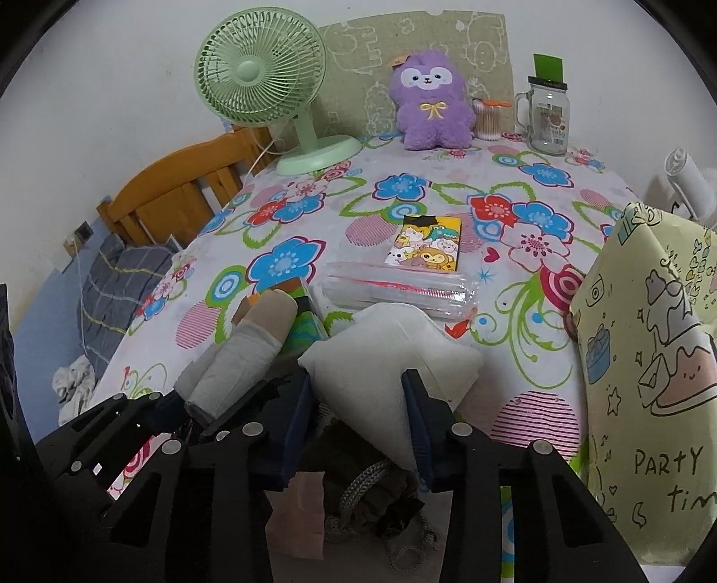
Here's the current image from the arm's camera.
depth from camera for the cartoon tissue pack at (425, 247)
Answer: 19.8 centimetres
Camera-to-white soft cushion at (394, 355) range?
Answer: 11.7 centimetres
how far apart the point at (543, 131) and the white soft cushion at (394, 355)
Answer: 47.2 centimetres
From the camera's point of view, which is nearer: the point at (225, 142) or the roll at (250, 346)?
Answer: the roll at (250, 346)
